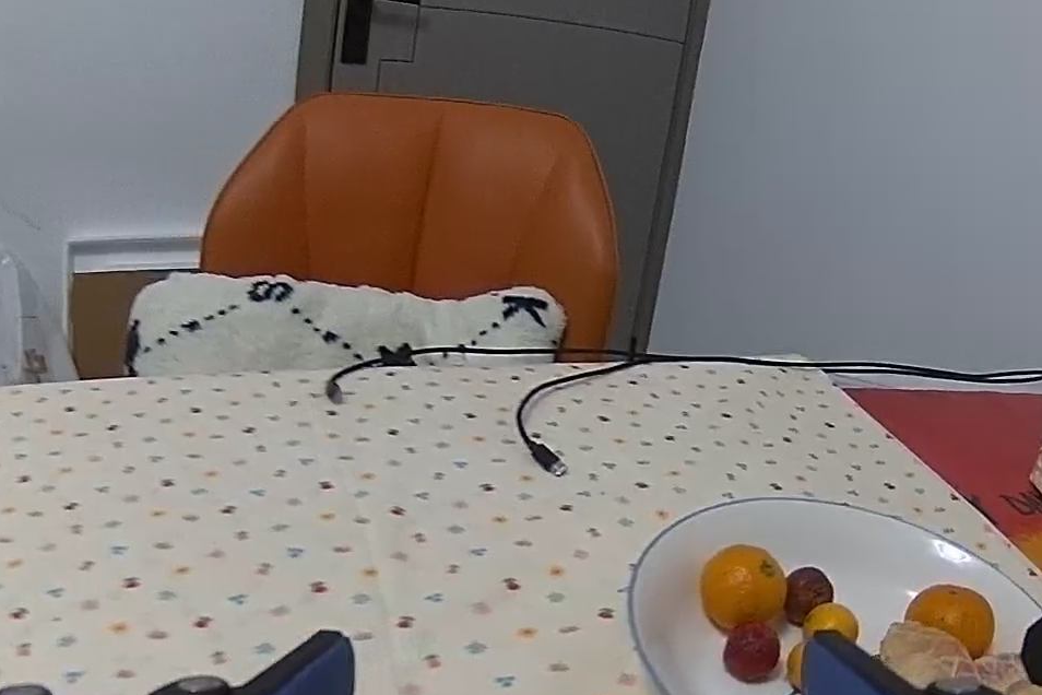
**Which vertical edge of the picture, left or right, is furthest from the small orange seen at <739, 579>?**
left

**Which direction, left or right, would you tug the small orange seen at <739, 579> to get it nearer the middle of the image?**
left

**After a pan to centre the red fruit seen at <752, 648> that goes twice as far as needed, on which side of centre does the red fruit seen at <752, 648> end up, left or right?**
left

